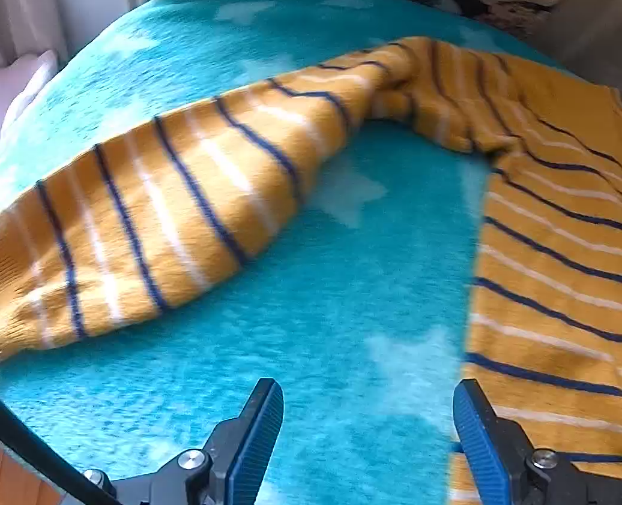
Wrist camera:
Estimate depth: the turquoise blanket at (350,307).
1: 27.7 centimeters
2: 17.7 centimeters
2
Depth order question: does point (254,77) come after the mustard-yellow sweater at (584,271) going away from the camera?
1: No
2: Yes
2
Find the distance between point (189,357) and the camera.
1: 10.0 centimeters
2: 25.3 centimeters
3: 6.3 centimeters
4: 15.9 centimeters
4
